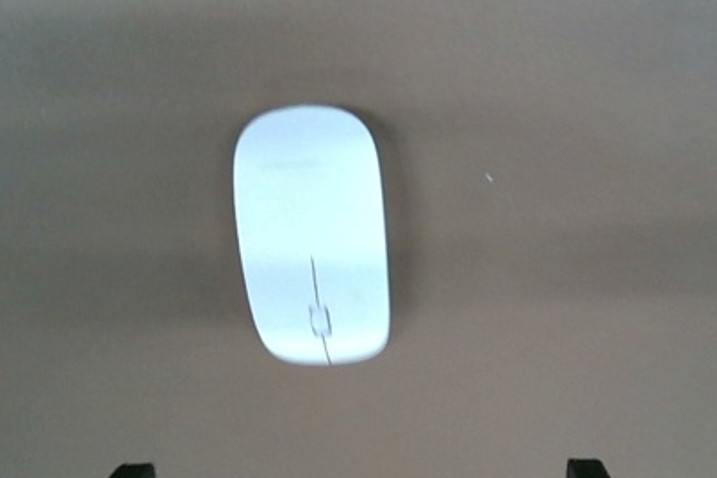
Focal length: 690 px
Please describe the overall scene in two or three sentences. A white computer mouse with a scroll wheel rests on a plain brownish-grey surface, with soft shadows around it. A tiny pale speck lies to its right, and two dark tips, probably those of the gripper, are visible at the bottom edge of the image.
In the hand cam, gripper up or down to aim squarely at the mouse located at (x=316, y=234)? That's a move up.
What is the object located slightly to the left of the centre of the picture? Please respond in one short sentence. It is a computer mouse.
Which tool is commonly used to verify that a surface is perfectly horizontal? A spirit level
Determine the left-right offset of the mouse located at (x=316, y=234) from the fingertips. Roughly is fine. 26 mm left to line up with the mouse located at (x=316, y=234).
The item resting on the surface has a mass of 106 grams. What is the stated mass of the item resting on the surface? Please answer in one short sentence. The stated mass of the item is 106 grams.
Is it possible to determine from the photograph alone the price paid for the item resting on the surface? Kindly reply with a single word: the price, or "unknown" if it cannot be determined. Unknown
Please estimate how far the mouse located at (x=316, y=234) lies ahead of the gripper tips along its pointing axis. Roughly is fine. 114 mm from the fingertips.
